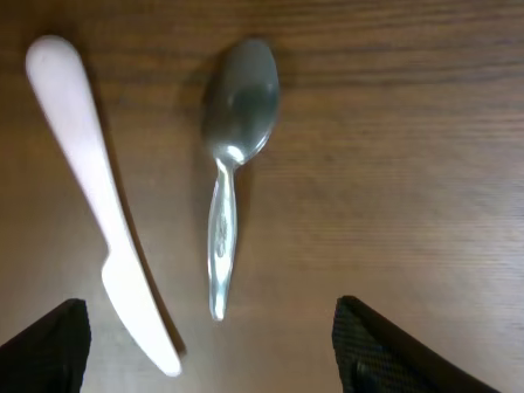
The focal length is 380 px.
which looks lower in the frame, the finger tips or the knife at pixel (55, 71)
the finger tips
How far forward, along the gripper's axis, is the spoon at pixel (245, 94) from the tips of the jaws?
67 millimeters
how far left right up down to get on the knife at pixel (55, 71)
62 millimeters to the left and 46 millimeters up
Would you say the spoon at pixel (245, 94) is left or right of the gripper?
right
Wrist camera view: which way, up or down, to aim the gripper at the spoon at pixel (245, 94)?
up
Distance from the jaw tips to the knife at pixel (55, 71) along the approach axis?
83 millimeters
